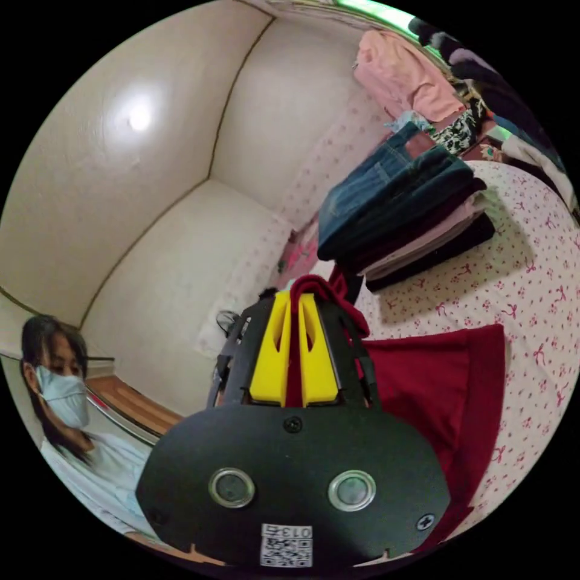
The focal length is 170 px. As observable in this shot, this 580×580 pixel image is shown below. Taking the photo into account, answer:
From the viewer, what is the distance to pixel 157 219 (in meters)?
2.073

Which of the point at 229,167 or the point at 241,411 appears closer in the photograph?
the point at 241,411

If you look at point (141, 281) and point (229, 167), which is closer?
point (141, 281)

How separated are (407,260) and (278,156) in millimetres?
2786

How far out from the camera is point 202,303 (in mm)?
2028

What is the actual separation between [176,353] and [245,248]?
71.75 inches

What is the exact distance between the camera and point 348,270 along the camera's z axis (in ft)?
1.319

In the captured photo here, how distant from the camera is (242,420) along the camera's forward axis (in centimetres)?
4.5

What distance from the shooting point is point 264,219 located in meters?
2.912

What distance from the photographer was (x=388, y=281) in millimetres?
407

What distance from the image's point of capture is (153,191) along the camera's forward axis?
1.626 metres

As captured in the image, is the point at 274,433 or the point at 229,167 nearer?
the point at 274,433

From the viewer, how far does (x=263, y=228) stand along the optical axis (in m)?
2.833

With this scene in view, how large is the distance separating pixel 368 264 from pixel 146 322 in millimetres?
2425

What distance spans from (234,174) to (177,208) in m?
1.217

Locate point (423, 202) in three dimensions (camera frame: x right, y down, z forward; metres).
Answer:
(0.216, -0.148, 0.199)

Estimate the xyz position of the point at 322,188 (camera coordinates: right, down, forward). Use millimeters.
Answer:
(485, -1631, 2289)

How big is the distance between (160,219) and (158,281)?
1.144 m

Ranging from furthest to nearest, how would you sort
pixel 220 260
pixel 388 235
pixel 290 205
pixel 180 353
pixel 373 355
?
1. pixel 290 205
2. pixel 220 260
3. pixel 180 353
4. pixel 373 355
5. pixel 388 235

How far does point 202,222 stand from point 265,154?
4.939 feet

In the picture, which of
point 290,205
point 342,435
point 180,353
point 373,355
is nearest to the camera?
point 342,435

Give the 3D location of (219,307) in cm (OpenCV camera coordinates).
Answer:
(-94.3, 17.5, 211.1)

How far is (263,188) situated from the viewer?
8.809 ft
